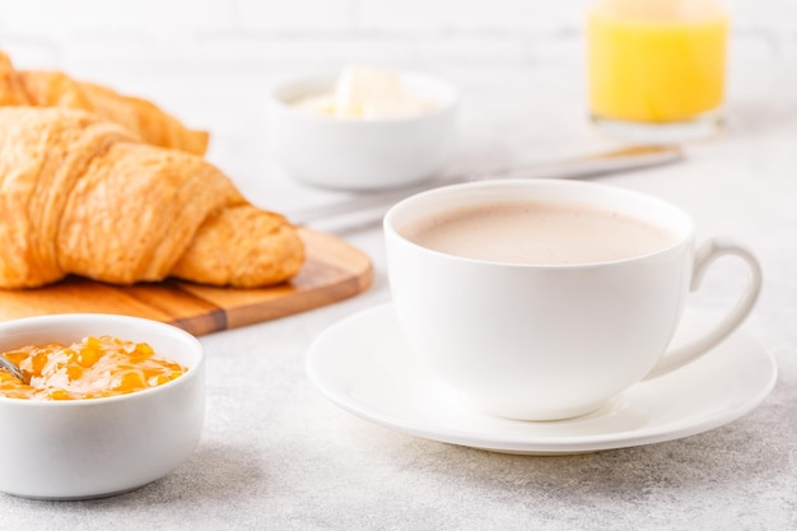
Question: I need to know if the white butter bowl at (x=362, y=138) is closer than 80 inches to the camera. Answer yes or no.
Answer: yes

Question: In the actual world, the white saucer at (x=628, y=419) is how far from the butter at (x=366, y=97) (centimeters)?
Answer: 33.9 centimeters

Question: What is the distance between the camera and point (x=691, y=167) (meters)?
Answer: 0.981 meters

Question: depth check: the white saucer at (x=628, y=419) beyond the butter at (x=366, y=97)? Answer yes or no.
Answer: no

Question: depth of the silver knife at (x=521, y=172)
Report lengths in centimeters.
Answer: 93.1 centimeters

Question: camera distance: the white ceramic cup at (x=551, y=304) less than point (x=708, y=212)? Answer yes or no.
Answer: yes

